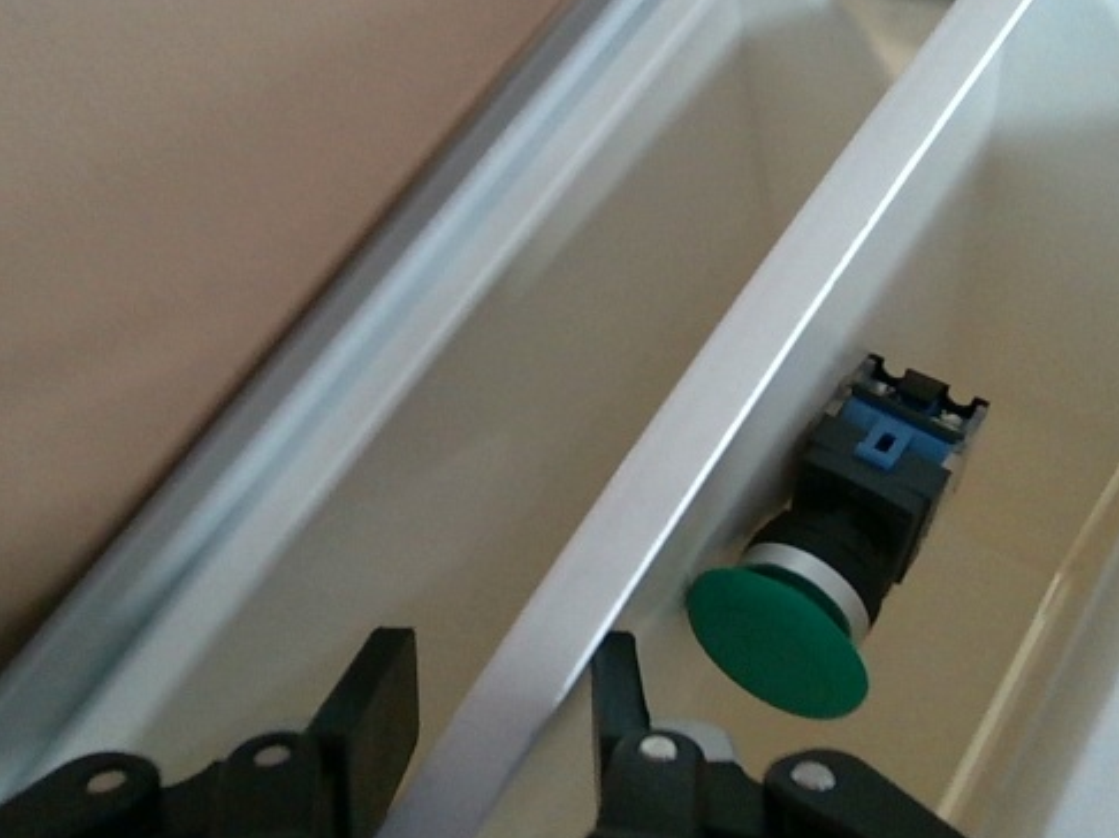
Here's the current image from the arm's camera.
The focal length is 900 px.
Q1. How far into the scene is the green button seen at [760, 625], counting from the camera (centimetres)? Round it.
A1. 18

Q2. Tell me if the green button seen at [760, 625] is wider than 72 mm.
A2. nope

